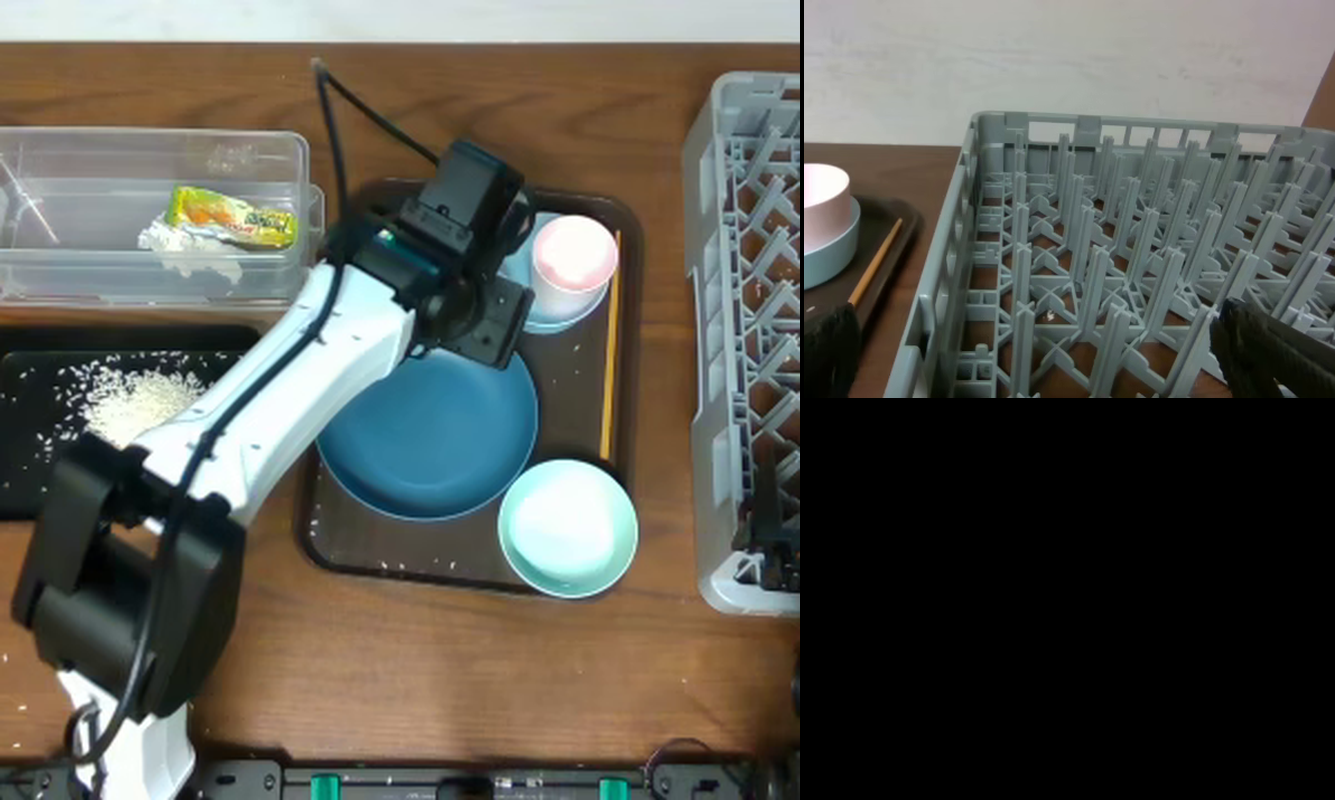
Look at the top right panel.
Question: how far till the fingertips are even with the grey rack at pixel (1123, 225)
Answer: about 24.5 centimetres

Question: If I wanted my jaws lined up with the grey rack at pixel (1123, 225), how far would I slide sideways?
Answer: 9.1 centimetres to the right

